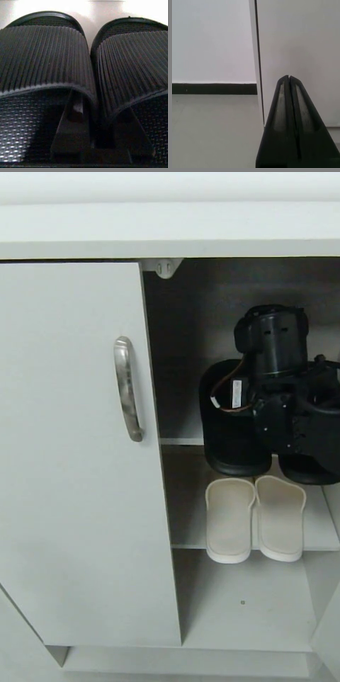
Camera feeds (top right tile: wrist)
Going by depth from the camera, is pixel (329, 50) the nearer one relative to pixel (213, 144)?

yes

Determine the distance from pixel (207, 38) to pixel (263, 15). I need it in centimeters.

approximately 42.8 centimetres

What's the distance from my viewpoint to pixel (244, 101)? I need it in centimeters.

approximately 81.6 centimetres

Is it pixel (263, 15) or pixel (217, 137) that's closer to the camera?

pixel (263, 15)

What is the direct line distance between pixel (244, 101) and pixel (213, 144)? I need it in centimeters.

approximately 24.0 centimetres

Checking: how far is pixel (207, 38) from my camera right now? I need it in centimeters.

approximately 65.8 centimetres

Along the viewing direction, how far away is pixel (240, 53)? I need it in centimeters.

approximately 69.1 centimetres

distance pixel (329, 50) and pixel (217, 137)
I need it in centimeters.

approximately 56.5 centimetres

